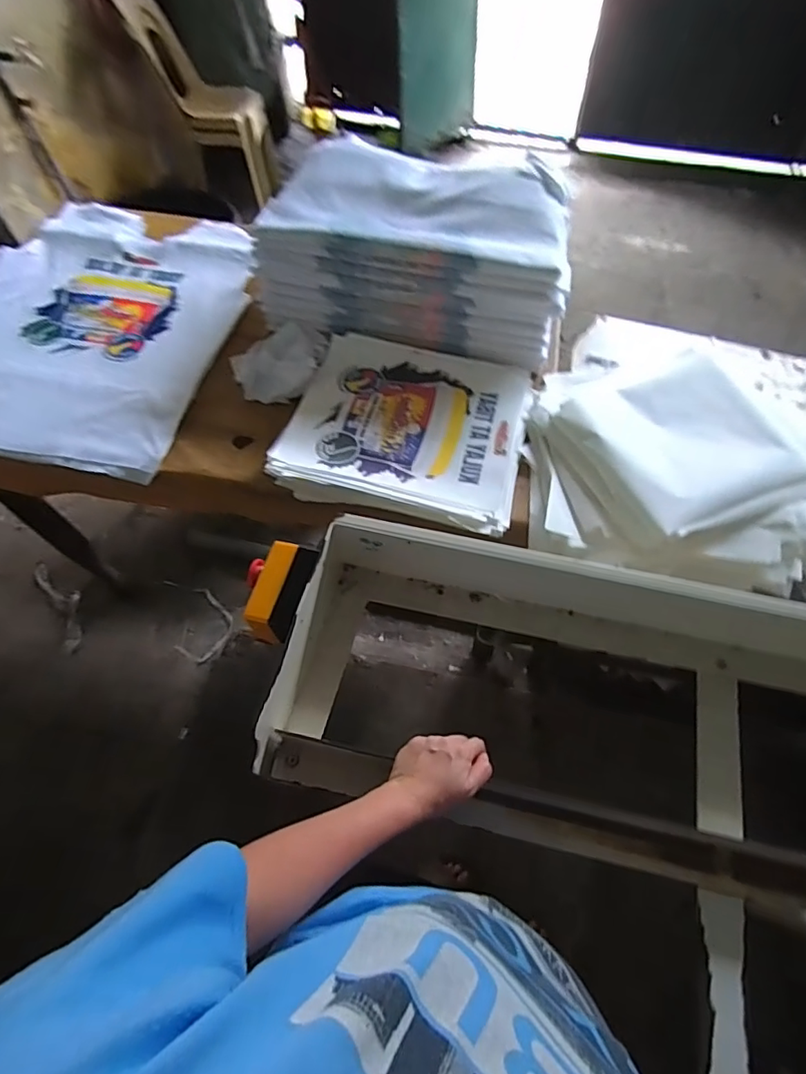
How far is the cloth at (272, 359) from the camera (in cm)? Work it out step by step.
Edges: (230, 363), (320, 363)
Real span ≈ 16.8 cm
Span in pixels = 320 - 230 = 90 px
Focal length ≈ 530 px
Distance from the camera = focal length * real span / span in pixels = 530 * 16.8 / 90 = 98.9 cm
